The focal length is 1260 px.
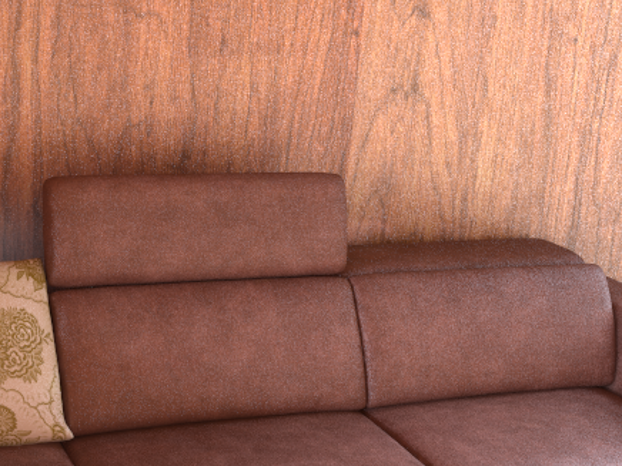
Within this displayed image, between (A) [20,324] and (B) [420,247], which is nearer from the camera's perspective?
(A) [20,324]

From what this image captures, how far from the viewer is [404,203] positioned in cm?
295

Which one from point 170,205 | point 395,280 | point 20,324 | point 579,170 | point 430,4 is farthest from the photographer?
point 579,170

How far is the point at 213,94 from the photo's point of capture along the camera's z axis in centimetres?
268

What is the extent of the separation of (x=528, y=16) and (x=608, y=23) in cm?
23

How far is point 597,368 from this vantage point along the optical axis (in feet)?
9.25

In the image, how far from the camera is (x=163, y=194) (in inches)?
96.6

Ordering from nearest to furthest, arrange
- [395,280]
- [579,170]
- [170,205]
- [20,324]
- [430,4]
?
[20,324]
[170,205]
[395,280]
[430,4]
[579,170]

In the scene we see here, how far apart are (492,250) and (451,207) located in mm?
157

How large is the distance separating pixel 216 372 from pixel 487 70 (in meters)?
1.01

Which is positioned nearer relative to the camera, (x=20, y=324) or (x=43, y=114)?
(x=20, y=324)

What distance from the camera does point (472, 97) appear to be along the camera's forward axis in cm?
295

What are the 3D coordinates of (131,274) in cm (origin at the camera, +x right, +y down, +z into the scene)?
(-35, 8, 243)

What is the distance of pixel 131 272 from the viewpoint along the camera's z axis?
2.43m

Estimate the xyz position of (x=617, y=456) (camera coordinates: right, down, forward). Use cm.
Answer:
(59, 43, 245)

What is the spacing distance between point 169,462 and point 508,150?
4.05ft

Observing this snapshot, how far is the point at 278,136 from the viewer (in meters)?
2.77

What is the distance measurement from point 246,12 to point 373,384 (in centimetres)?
82

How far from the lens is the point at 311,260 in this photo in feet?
8.51

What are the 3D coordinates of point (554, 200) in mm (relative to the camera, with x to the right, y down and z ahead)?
(592, -79, 3132)

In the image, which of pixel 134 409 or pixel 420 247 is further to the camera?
pixel 420 247

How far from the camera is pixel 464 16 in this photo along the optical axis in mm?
2886

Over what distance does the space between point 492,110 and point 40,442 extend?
134 cm
